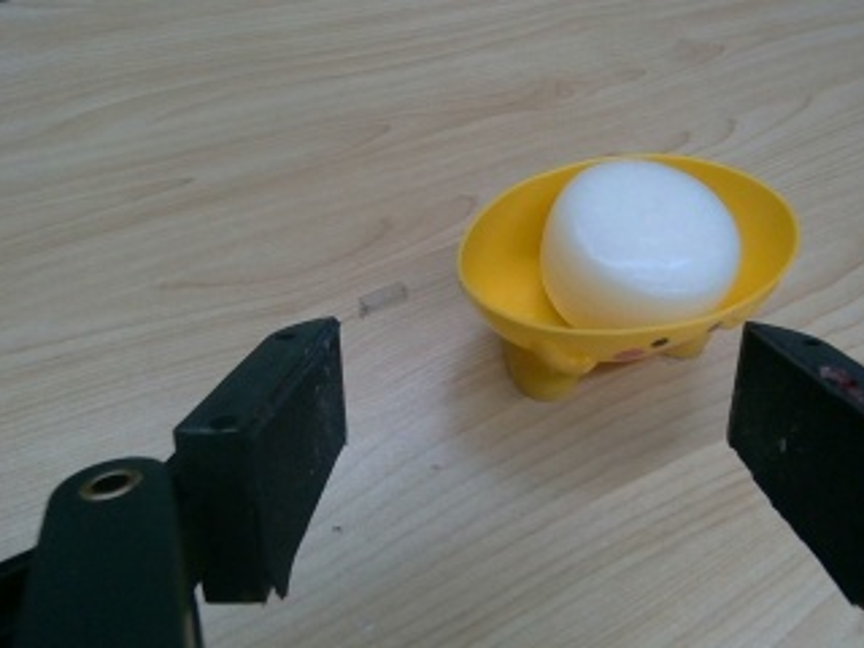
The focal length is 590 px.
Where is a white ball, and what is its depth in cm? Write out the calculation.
Position in the image: (641, 236)
Edge pixels: (544, 244), (738, 244)
Apparent size = 738 - 544 = 194 px
True size ≈ 6.4 cm
Depth = focal length · true size / apparent size = 590 · 6.4 / 194 = 19.5 cm
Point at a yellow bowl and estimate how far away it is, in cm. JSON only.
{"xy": [554, 352], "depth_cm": 18.6}
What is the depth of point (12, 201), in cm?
25.2
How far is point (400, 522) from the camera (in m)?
0.20
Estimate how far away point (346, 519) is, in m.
0.19
